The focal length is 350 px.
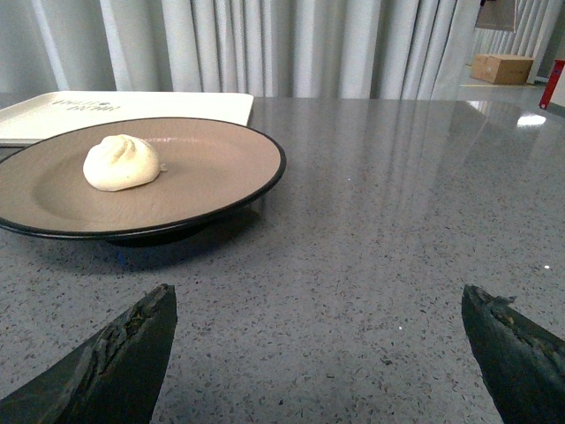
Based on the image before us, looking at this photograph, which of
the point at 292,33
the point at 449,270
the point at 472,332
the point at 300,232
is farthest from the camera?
the point at 292,33

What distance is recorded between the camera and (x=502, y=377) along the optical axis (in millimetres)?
83

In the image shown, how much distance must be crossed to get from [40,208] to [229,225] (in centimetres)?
13.0

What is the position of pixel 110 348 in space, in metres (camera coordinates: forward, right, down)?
(0.072, -0.035, 0.027)

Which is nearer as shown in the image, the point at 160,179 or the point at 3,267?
the point at 3,267

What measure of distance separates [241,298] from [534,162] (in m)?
0.406

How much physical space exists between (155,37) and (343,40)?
13.98 inches

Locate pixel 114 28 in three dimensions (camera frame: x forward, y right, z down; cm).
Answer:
(60.1, -29.1, -32.4)

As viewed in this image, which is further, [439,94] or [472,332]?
[439,94]

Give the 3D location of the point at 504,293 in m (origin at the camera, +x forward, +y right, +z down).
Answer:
(0.222, 0.141, 0.049)

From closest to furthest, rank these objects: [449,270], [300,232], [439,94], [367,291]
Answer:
1. [367,291]
2. [449,270]
3. [300,232]
4. [439,94]

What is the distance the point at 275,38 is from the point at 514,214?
515mm

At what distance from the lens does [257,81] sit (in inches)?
27.03

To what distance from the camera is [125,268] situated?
0.782ft

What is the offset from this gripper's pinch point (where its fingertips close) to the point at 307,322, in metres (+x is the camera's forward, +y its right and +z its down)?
(0.098, 0.006, 0.038)

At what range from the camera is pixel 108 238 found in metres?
0.188

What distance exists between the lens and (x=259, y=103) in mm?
649

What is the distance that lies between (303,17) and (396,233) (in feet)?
1.688

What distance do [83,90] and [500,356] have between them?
0.805m

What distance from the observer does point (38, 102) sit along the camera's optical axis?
61.5 centimetres

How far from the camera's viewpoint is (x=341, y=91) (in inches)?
28.51

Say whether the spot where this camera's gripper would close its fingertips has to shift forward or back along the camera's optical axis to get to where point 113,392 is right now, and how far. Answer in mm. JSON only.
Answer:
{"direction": "back", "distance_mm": 29}

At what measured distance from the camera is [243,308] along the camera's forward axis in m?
0.207

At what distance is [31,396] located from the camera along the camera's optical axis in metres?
0.061

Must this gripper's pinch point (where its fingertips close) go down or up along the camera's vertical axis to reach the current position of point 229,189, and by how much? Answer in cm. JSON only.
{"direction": "up", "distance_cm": 4.3}

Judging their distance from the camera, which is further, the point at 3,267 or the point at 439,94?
the point at 439,94

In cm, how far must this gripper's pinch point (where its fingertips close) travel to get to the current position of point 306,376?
8.9
